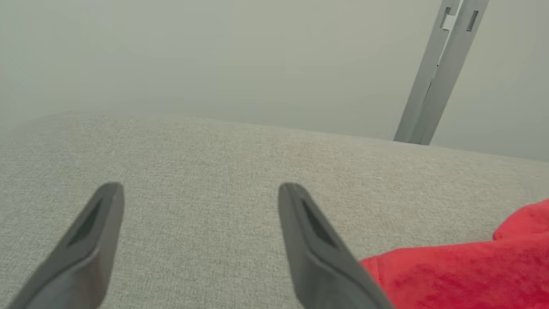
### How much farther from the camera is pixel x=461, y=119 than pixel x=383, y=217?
493 millimeters

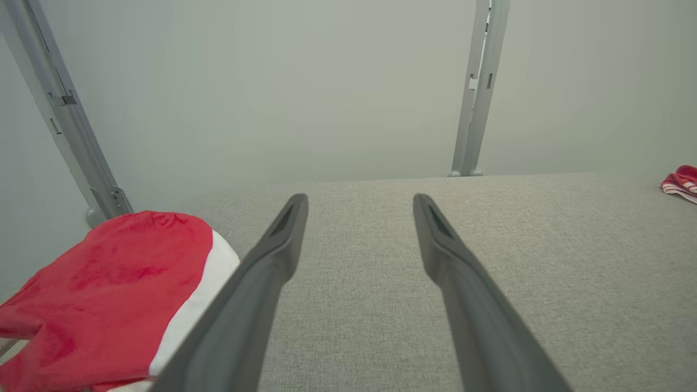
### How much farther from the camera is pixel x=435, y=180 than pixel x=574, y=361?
259 millimeters

